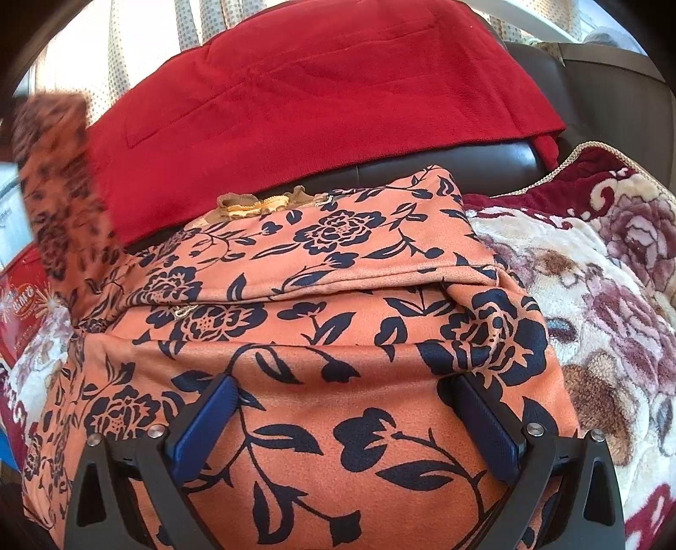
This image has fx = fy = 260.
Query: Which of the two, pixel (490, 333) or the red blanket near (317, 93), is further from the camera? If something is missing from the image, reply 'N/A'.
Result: The red blanket near (317, 93)
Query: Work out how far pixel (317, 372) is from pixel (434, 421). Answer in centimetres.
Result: ~5.4 cm
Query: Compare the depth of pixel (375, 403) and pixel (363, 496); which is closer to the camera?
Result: Pixel (363, 496)
